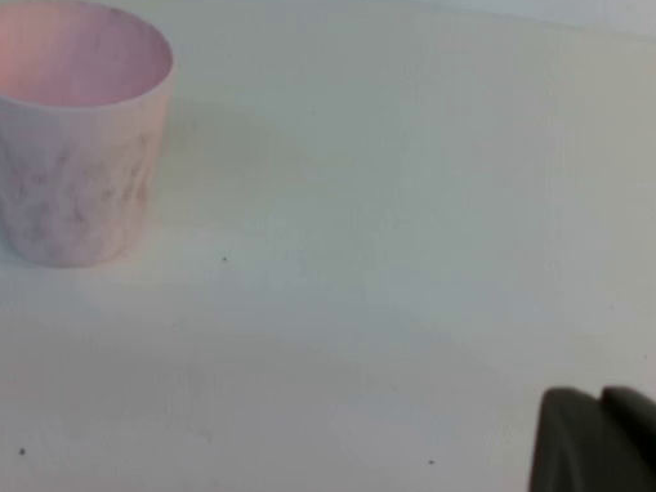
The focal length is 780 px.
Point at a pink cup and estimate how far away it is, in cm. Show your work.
Location: (63, 80)
Edges: (47, 0), (113, 256)
Size in the image = √((113 − 47)² + (256 − 0)²) = 264 px
True size ≈ 10.4 cm
Depth = focal length × true size / size in the image = 780 × 10.4 / 264 = 30.7 cm
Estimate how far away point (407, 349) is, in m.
0.324
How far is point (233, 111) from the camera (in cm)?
43.1
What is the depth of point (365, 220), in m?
0.381
